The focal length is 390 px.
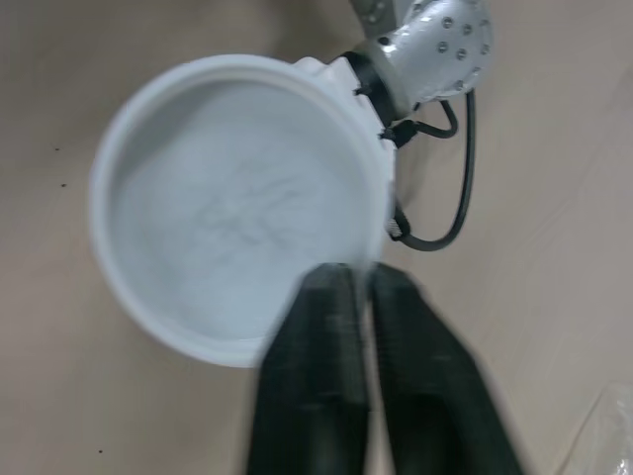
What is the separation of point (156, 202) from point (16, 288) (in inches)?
5.69

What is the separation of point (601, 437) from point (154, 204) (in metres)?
0.589

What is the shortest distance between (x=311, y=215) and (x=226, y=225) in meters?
0.024

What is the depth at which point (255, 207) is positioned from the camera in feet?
0.357

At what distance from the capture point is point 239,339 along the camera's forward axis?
4.02 inches

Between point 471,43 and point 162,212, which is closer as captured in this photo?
point 162,212

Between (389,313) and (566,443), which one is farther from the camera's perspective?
(566,443)

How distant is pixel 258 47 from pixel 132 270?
19.4 cm

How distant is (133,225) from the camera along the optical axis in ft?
0.322

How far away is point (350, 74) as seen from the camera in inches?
7.64

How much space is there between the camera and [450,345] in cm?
6.8

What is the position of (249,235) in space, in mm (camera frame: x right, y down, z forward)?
(-19, -1, 110)

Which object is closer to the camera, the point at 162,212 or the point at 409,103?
the point at 162,212

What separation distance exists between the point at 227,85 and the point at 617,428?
62.1 cm

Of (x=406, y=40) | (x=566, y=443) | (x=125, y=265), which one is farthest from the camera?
(x=566, y=443)

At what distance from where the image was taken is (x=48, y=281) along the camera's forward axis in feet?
0.645

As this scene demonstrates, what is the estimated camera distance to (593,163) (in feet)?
1.451

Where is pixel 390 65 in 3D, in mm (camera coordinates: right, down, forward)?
(38, -90, 199)

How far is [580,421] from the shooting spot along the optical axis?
18.27 inches

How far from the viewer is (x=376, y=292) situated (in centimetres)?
7.8

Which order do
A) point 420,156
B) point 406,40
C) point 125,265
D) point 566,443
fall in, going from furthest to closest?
1. point 566,443
2. point 420,156
3. point 406,40
4. point 125,265

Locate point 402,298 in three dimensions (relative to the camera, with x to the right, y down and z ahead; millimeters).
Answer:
(17, 12, 75)

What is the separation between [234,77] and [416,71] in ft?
0.484
